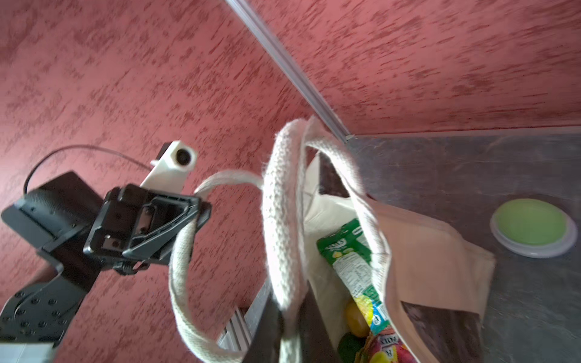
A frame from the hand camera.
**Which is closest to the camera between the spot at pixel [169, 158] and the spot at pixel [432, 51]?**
The spot at pixel [169, 158].

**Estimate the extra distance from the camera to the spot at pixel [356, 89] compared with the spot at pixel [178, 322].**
Roughly 44.7 cm.

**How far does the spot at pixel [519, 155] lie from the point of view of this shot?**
Roughly 38.7 cm.

